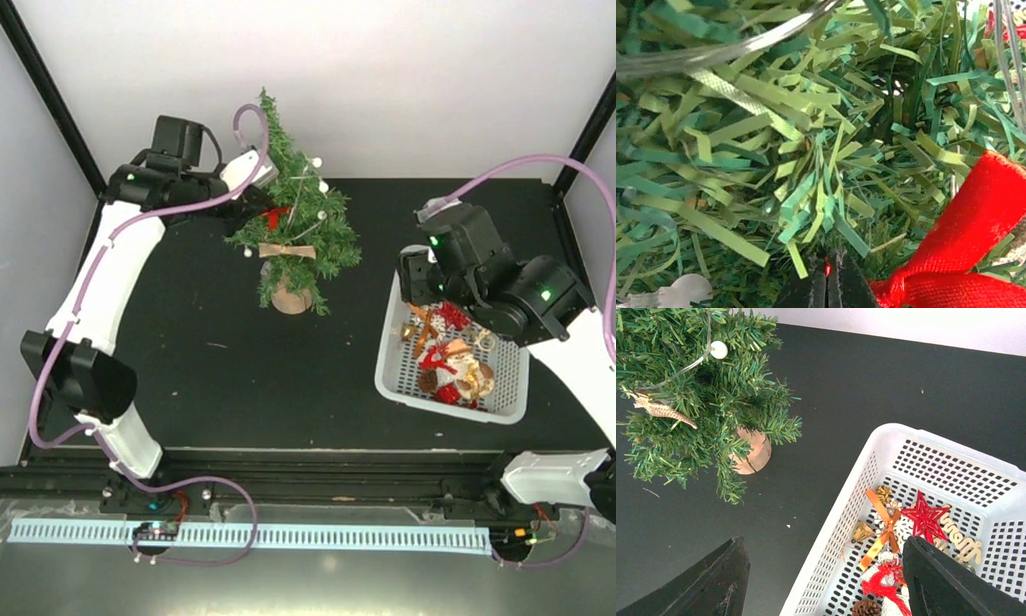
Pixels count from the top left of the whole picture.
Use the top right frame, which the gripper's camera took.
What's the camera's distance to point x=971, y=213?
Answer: 3.0in
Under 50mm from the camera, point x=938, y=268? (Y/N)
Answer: N
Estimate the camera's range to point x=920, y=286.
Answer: 3.2in
